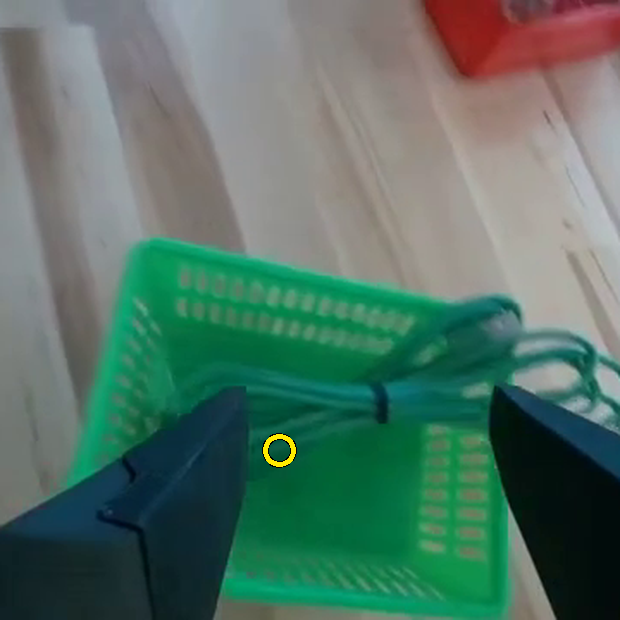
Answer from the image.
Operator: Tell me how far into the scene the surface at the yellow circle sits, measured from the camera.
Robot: 20.5 cm
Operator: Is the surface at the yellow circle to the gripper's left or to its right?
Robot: Left
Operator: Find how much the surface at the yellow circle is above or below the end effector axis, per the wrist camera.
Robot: Down: 6.4 cm
